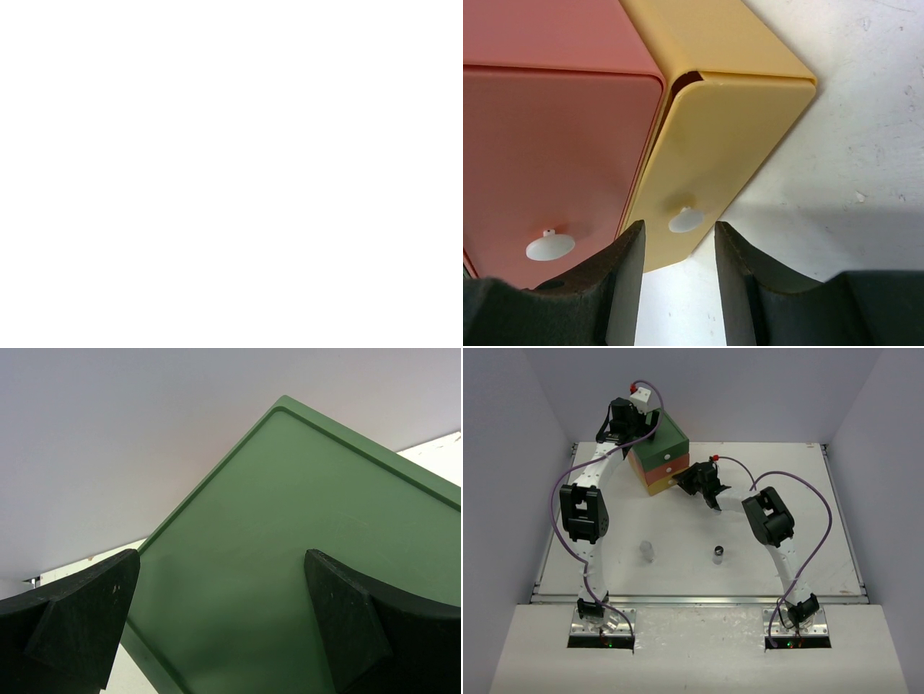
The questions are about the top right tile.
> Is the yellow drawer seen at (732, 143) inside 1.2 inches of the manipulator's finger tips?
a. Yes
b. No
b. No
